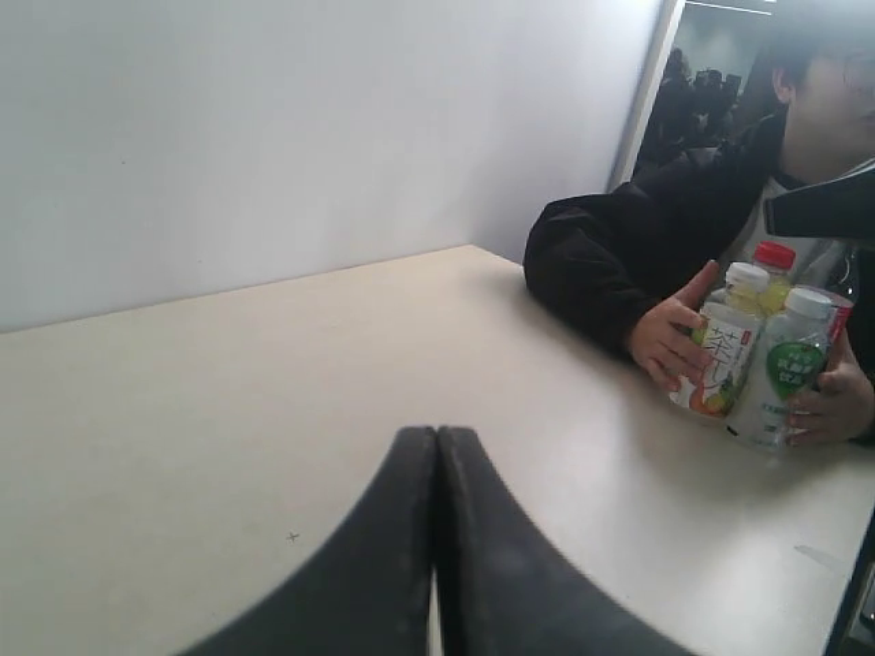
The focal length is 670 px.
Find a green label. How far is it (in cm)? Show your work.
Pixel: (795, 362)
Edge pixels: (781, 344), (807, 386)
Apparent size = sqrt((807 - 781)^2 + (386 - 344)^2) = 49 px
Real size: about 4.6 cm
Distance from the camera = focal length * real size / apparent size = 670 * 4.6 / 49 = 62.9 cm
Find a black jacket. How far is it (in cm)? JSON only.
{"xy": [609, 256], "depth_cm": 88.9}
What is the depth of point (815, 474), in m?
0.687
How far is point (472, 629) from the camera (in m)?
0.063
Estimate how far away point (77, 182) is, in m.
0.658
